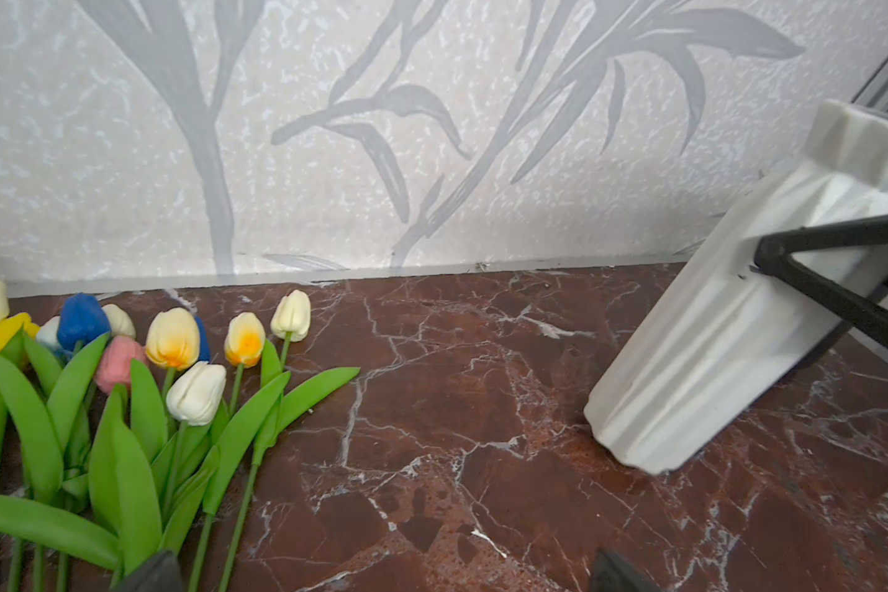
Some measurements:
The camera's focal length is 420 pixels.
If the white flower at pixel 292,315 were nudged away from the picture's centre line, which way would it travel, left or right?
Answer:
Left
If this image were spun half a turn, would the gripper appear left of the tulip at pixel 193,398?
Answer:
Yes
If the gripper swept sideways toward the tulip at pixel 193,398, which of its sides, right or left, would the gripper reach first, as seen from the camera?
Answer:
Right
